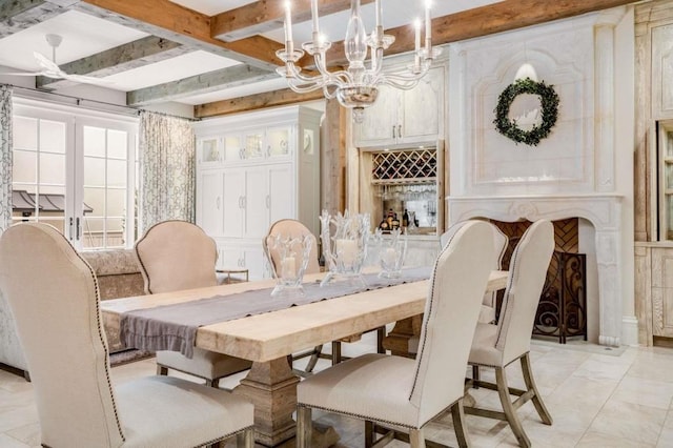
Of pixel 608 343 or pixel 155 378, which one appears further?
pixel 608 343

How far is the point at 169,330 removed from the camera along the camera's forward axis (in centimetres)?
163

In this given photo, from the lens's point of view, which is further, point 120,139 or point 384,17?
point 120,139

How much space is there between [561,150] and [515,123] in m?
0.47

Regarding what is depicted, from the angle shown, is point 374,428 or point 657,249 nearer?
point 374,428

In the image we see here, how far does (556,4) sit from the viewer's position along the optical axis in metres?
4.20

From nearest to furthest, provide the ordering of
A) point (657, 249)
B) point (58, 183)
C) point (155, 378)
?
point (155, 378) → point (657, 249) → point (58, 183)

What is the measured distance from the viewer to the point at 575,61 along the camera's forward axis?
4.43 meters

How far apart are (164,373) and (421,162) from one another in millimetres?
3934

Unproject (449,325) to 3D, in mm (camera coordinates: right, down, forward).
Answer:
(367, 329, 1658)

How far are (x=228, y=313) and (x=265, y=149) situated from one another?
5.16 metres

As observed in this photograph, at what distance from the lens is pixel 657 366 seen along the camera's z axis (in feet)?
12.1

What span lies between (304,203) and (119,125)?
2.98 meters

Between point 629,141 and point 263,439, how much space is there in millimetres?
3817

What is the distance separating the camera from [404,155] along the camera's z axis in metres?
5.82

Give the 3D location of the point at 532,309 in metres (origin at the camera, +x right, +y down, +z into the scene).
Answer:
(0.94, 0.41, 2.44)

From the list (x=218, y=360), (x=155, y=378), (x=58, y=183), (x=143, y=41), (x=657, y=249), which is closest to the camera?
(x=155, y=378)

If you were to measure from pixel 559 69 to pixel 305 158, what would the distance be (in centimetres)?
315

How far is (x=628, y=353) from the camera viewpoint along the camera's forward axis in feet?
13.3

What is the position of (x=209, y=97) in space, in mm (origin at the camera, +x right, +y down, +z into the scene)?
(-1900, -1900, 7656)

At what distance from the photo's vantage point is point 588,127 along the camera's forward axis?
172 inches

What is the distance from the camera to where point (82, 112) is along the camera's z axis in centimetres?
673

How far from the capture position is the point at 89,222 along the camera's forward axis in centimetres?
683
